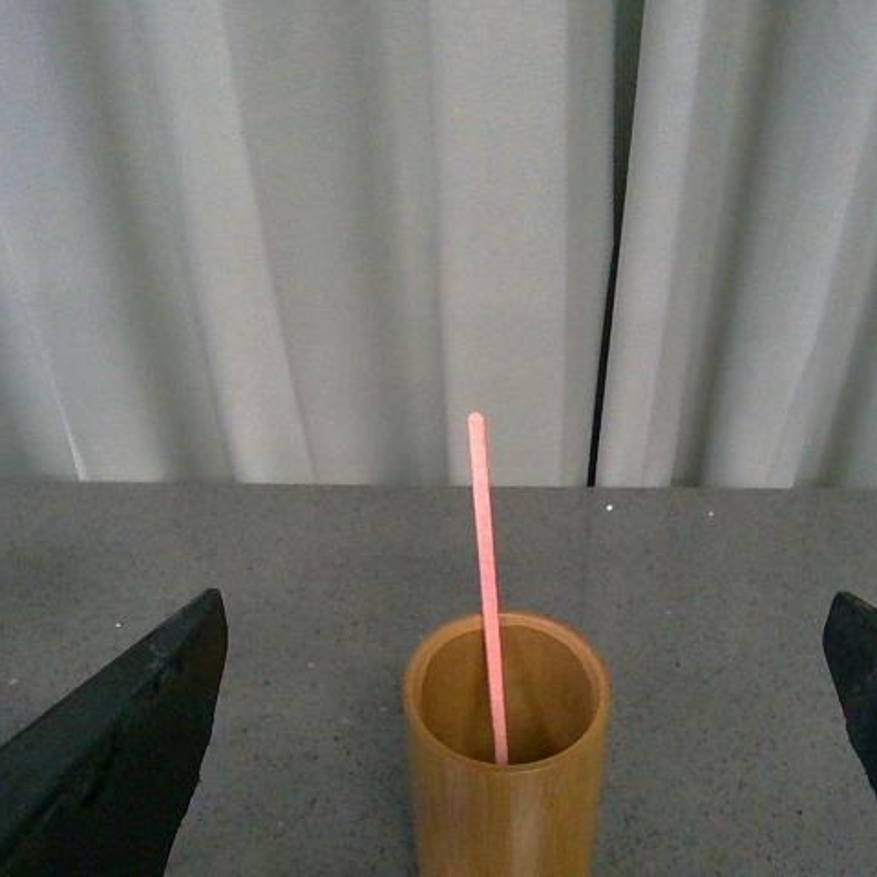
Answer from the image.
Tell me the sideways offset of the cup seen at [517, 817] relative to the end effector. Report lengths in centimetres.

Maybe 1.5 cm to the right.

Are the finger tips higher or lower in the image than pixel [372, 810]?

The finger tips are higher in the image.

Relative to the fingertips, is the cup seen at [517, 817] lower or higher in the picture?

In the picture, the cup seen at [517, 817] appears lower than the fingertips.

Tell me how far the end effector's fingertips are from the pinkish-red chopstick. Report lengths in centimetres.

The gap is 20.6 cm.

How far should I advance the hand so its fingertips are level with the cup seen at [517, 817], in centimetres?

I'd say 8.4 cm.

